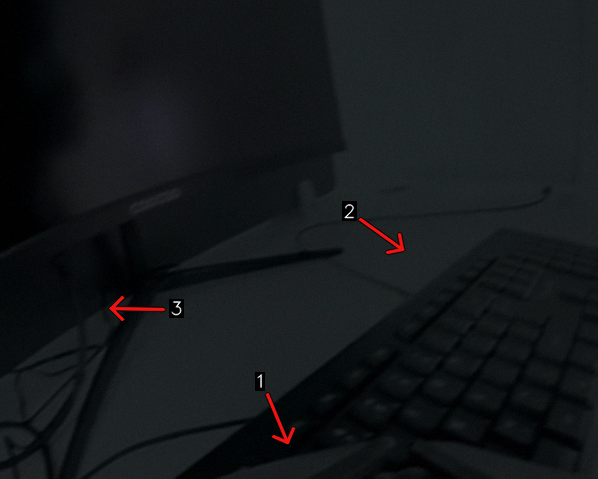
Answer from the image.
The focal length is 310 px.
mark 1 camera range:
12 centimeters
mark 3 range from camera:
32 centimeters
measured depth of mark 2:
35 centimeters
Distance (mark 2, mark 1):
27 centimeters
